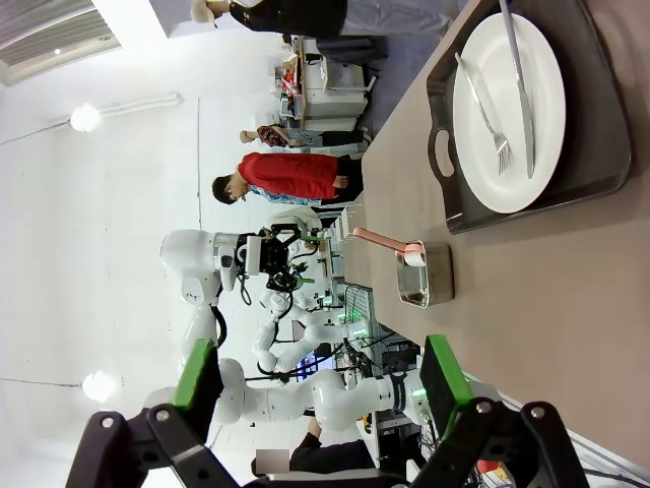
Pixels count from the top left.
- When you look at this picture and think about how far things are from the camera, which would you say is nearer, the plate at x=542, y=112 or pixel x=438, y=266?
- the plate at x=542, y=112
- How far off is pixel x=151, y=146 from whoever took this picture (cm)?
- 503.8 cm
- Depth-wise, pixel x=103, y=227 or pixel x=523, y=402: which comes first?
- pixel x=523, y=402
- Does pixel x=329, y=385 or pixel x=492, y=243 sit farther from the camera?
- pixel x=329, y=385
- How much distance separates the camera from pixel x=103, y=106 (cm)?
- 476.3 cm
